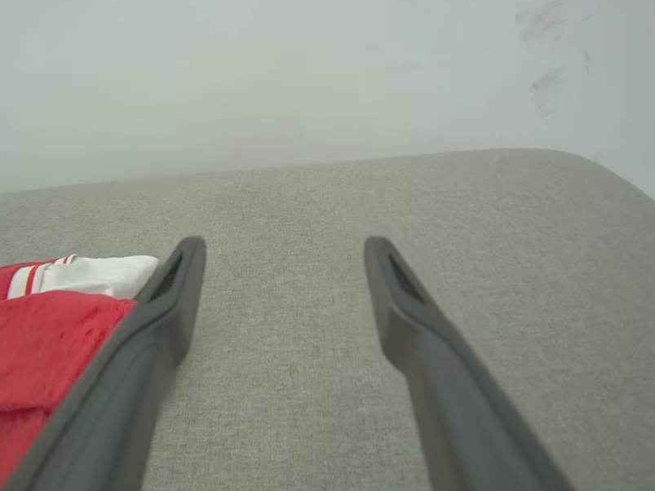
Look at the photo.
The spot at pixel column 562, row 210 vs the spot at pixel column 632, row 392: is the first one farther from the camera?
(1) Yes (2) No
(1)
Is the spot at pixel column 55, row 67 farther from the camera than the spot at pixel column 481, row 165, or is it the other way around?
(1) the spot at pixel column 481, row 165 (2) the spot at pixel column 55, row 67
(2)
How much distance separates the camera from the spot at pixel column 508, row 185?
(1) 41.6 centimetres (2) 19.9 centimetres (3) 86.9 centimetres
(1)
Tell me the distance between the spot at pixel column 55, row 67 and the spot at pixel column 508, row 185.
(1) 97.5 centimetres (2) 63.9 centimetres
(2)
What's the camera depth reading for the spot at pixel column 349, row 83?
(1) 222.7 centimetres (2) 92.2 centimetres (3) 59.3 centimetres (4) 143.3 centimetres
(3)
